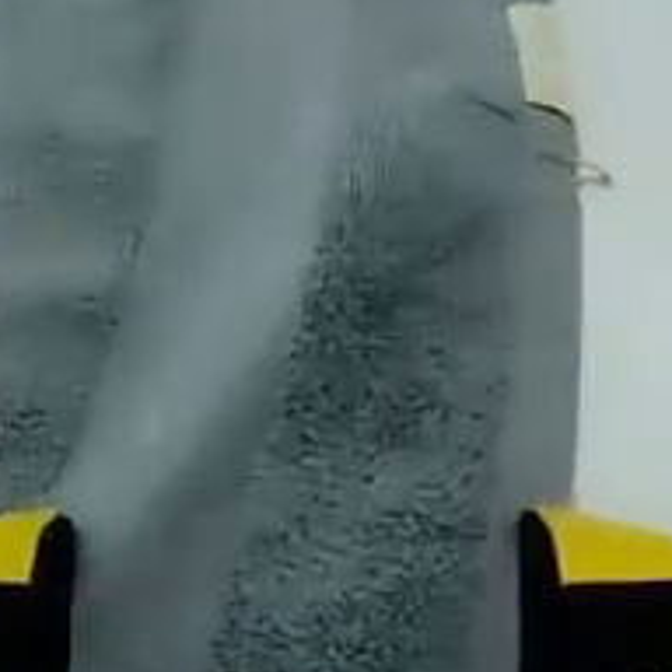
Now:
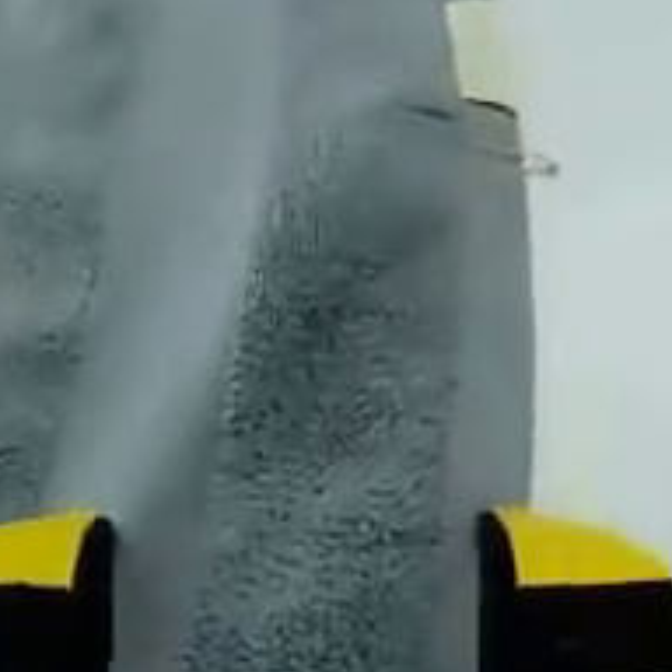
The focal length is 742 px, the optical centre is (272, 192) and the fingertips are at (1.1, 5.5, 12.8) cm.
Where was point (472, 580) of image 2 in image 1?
[513, 576]
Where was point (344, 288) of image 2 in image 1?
[403, 276]
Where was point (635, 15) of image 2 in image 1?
out of view
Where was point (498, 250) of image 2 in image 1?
[552, 253]
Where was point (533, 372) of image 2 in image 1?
[579, 377]
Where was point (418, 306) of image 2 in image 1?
[472, 301]
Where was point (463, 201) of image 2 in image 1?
[522, 201]
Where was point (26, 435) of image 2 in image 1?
[54, 398]
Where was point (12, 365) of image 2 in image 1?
[44, 324]
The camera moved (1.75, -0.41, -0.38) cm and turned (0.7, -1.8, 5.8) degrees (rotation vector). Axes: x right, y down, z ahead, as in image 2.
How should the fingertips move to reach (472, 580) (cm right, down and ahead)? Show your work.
Match in image 1: (513, 576)
Lens distortion: too large to triangulate
Depth ≈ 11.6 cm
Right of the camera ≈ 3.6 cm
Down from the camera ≈ 6.9 cm
Offset = (right, down, depth) - fingertips = (3.6, 6.9, 11.6) - (1.1, 5.5, 12.8) = (2.5, 1.4, -1.2) cm
Would the fingertips close on that exact spot? maybe
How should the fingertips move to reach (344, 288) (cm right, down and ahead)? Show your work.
Match in image 1: (403, 276)
Lens distortion: small
Corrected for the turn = (403, 276) rotated by (-0.7, 1.8, -5.8) degrees = (436, 271)
Parallax in x = 436 - 344 = 92 px
Pixels from centre = 436 - 272 = 164 px
Depth = (focal length × move right - pixels from centre × move ahead) / parallax = (742 × 1.75 - 164 × (-0.38)) / 92 = (1298.5 - (-62.32)) / 92 = 1360.82 / 92 = 14.8 cm
Right of the camera = (x - centre x) × depth / focal length = (344 - 272) × 14.8 / 742 = 1.4 cm
Down from the camera = (y - centre y) × depth / focal length = (288 - 192) × 14.8 / 742 = 1.9 cm
Offset = (right, down, depth) - fingertips = (1.4, 1.9, 14.8) - (1.1, 5.5, 12.8) = (0.3, -3.6, 2.0) cm
Would the fingertips close on that exact spot? no
